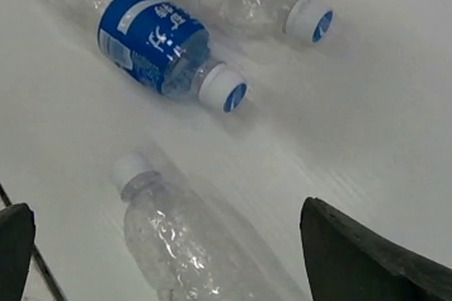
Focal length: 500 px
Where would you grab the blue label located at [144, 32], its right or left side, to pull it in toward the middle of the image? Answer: right
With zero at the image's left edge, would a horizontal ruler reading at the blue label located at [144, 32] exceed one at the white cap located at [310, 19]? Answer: no
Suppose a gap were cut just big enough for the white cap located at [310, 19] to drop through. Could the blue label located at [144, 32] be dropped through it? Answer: no
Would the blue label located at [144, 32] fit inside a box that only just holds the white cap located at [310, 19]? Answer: no
